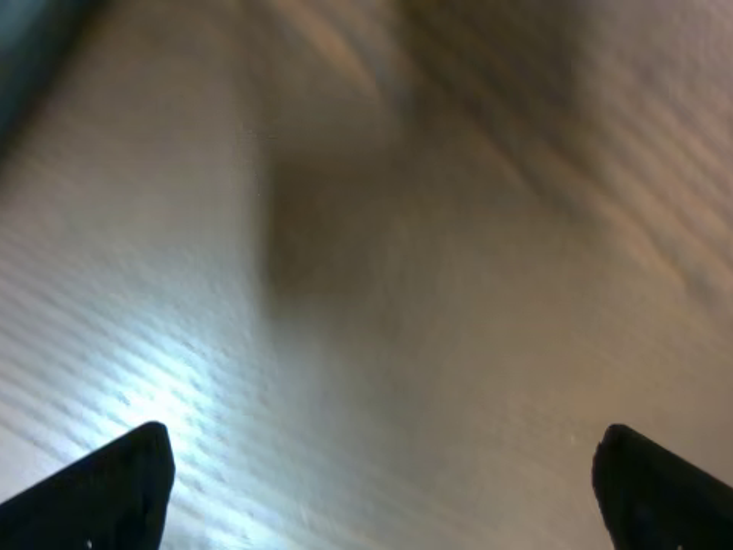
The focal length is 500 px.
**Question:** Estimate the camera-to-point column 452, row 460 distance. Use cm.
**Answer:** 21.1 cm, roughly.

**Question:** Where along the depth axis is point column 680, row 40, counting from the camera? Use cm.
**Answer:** Maybe 21.1 cm.

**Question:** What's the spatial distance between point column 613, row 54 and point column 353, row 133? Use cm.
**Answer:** approx 11.8 cm

